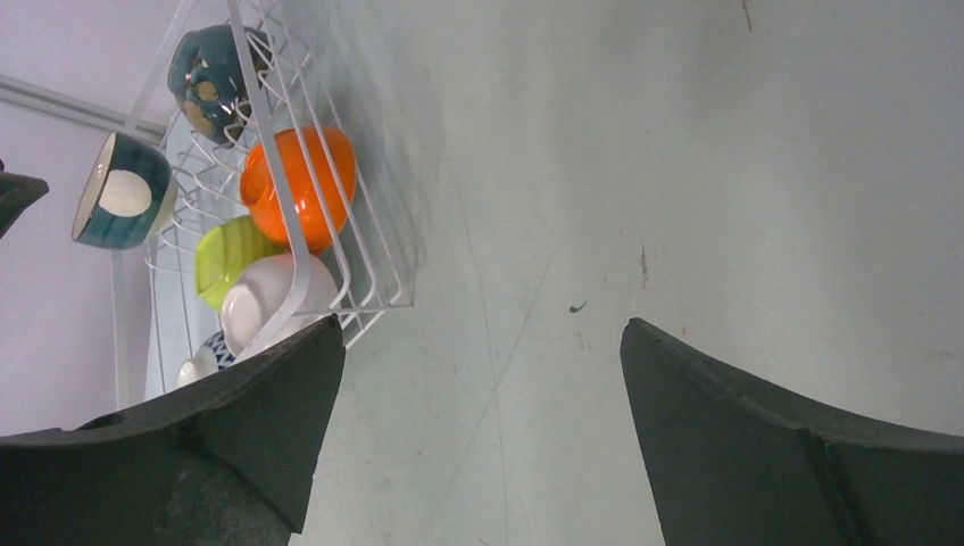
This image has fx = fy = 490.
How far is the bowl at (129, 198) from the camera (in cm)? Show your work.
True size ≈ 10.2 cm
Edge pixels: (112, 248), (147, 145)
Apparent size = √((147 - 112)² + (248 - 145)²) = 109 px
Distance = focal length × true size / apparent size = 490 × 10.2 / 109 = 45.9 cm
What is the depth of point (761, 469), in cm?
7.5
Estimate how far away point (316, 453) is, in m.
0.125
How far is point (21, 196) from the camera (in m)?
0.401
